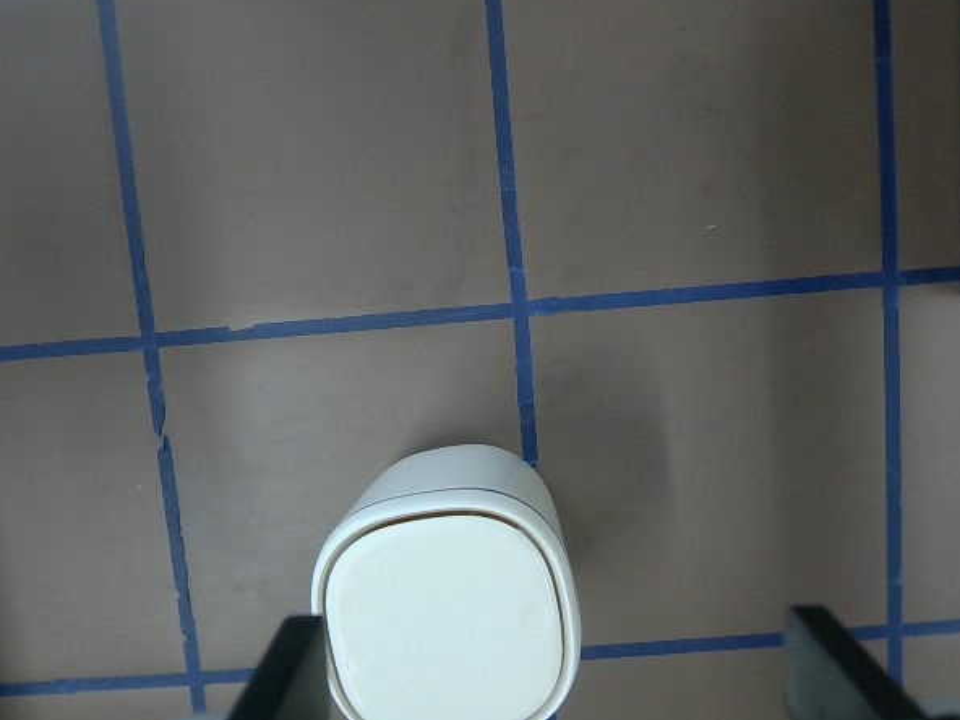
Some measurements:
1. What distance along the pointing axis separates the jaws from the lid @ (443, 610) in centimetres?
19.7
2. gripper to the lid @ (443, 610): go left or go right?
left
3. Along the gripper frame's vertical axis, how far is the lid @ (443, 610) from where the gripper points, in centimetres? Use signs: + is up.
-8.4
